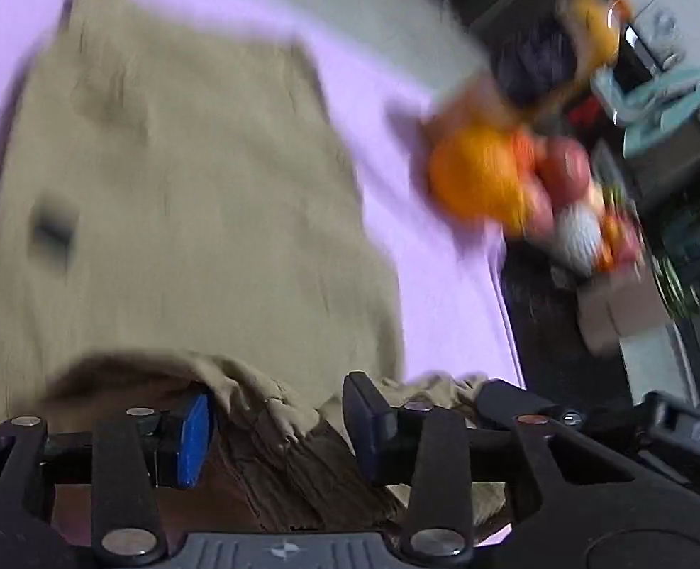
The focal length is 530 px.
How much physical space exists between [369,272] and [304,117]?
0.492ft

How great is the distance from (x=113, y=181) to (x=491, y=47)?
2.377m

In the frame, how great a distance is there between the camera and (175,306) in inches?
11.21

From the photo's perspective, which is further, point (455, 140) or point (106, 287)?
point (455, 140)

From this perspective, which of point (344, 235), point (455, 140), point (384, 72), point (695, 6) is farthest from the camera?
point (695, 6)

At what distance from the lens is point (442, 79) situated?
1.793m

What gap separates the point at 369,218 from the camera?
0.469 meters

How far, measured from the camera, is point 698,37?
7.774ft

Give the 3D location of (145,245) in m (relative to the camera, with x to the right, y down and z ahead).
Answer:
(-0.117, -0.022, 0.286)

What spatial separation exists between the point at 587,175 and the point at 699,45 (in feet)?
9.265

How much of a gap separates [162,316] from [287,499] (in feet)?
0.532

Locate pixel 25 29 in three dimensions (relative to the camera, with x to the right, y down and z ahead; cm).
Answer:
(-23.5, -18.9, 30.1)

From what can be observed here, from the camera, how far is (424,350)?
17.41 inches

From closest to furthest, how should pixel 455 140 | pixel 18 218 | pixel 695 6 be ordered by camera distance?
1. pixel 18 218
2. pixel 455 140
3. pixel 695 6

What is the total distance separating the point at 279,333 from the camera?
0.324m

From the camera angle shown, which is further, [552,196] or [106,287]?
[552,196]

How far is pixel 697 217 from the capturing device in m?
2.527

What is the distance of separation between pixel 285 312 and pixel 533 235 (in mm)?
398

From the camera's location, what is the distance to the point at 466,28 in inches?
86.37

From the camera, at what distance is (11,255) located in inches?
8.99

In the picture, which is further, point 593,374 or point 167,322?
point 593,374

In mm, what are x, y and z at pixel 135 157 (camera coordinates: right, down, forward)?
(-135, -80, 307)

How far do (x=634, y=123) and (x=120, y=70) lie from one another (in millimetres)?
2036
